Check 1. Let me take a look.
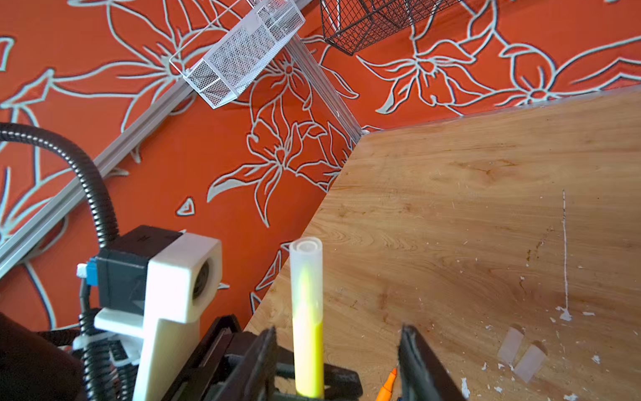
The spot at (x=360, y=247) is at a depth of 593 mm.
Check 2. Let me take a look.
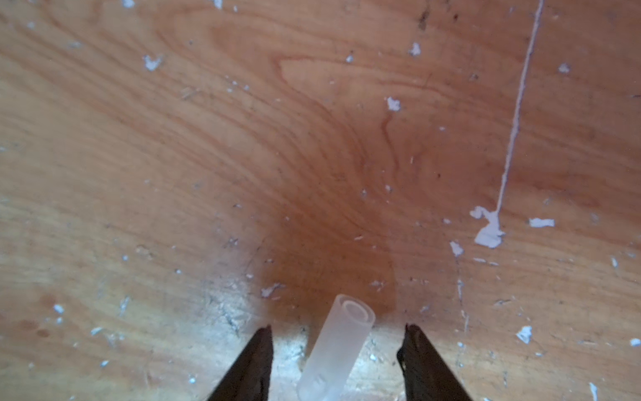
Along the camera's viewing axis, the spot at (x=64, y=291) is 106 mm out.
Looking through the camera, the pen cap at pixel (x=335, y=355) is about 111 mm away.
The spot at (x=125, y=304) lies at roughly 107 mm from the camera.
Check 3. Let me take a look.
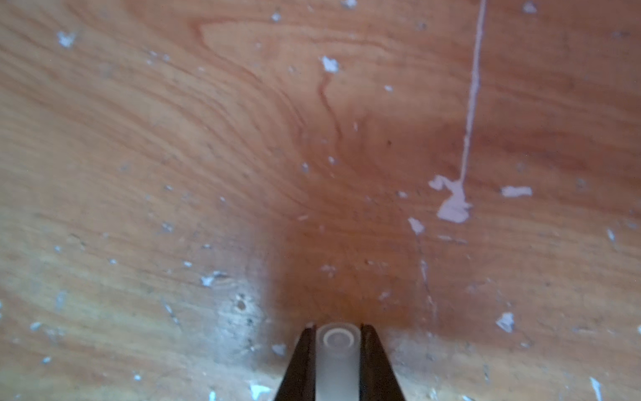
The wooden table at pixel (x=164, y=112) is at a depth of 90 mm.
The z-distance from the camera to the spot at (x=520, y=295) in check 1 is 353 mm.
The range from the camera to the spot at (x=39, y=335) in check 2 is 109 mm.
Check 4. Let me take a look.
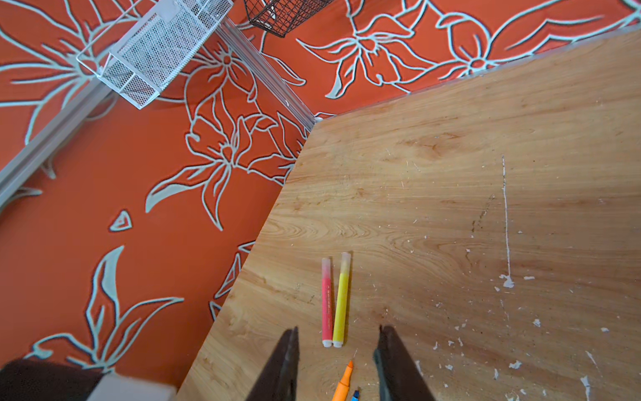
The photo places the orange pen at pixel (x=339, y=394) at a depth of 371 mm.
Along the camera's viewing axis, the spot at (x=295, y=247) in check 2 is 104 mm out.
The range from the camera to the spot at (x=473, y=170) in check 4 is 411 mm.
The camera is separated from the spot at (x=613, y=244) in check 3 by 91 mm.
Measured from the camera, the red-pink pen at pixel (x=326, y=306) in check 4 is 457 mm away.
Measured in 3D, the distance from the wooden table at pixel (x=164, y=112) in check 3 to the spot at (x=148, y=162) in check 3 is 16 mm.
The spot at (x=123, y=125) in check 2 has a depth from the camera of 95 mm.
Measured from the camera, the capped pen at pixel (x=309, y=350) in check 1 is 144 mm away.
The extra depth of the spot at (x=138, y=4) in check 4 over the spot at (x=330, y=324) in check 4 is 167 mm.
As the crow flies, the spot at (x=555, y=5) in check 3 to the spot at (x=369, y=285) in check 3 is 101 mm.
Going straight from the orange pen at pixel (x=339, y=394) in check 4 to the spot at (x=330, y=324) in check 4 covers 86 mm.
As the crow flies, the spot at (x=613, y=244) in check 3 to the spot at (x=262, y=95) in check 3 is 126 mm.
